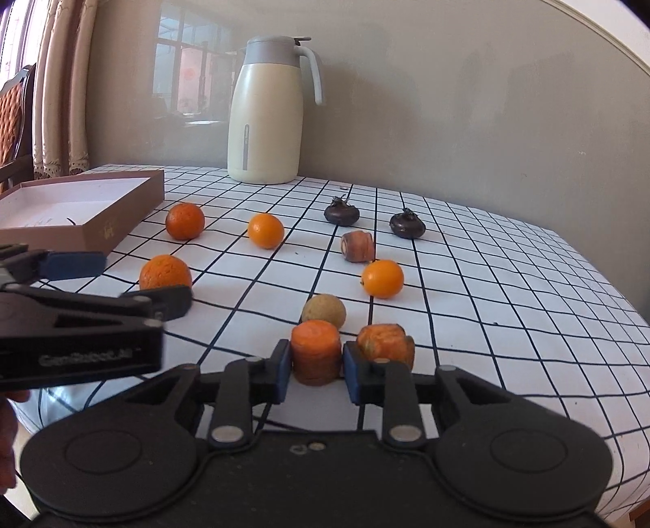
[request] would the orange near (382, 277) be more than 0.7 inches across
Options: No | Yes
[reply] Yes
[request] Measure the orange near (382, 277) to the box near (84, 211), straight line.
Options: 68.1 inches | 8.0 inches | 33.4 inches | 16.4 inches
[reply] 16.4 inches
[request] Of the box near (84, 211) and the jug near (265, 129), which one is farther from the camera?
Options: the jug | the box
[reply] the jug
